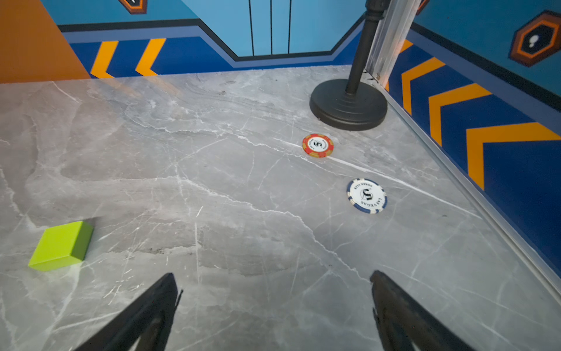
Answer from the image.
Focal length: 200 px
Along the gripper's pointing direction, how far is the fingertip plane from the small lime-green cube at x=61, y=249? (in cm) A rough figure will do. 5
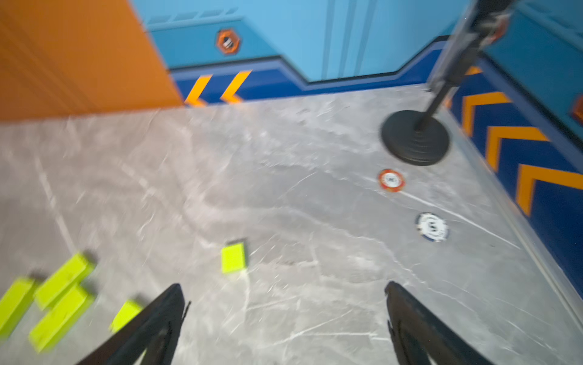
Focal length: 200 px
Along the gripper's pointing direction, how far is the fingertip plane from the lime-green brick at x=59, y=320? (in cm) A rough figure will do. 9
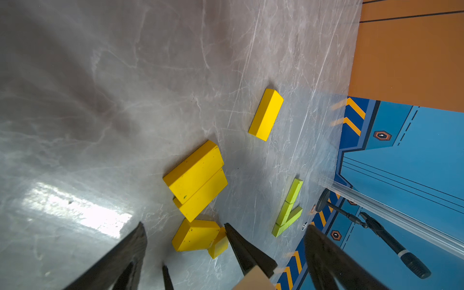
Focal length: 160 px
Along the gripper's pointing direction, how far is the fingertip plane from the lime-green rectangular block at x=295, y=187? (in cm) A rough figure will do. 25
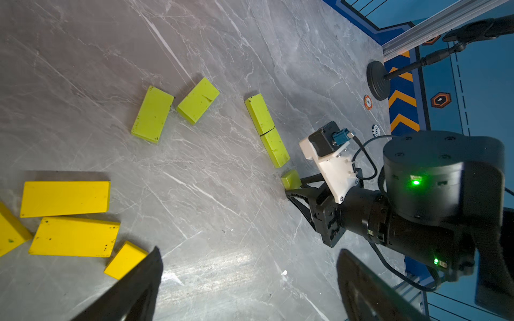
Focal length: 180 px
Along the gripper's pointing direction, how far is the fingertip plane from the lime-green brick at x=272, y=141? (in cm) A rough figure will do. 22
